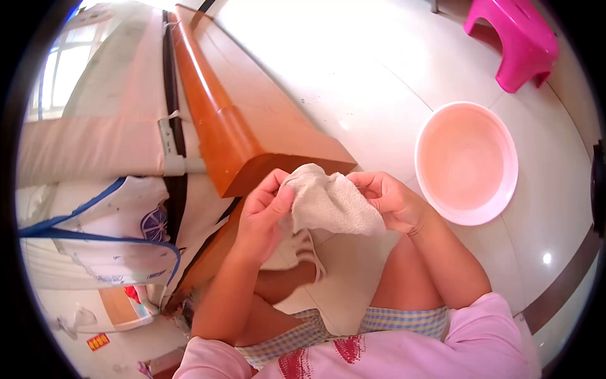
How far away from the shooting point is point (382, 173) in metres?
0.240

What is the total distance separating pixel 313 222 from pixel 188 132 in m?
0.281

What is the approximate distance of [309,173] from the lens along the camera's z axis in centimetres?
21.0

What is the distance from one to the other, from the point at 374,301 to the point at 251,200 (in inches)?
13.91

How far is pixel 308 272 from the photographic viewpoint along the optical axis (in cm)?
63.0

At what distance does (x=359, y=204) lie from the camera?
8.36 inches

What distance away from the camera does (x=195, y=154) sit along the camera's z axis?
0.282 metres

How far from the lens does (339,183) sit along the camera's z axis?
0.736 ft

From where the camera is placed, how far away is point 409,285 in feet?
0.973

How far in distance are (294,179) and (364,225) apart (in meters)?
0.091

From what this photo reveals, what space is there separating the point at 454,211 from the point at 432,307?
288 mm

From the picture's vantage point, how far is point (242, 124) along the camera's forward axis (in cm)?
27.2

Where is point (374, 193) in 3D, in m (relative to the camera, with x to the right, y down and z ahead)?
(0.084, 0.006, 0.254)

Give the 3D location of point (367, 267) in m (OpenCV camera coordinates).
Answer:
(0.231, 0.326, 0.743)

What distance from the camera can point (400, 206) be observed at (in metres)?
0.213

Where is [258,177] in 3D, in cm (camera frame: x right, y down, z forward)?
(-7.3, -1.6, 25.3)
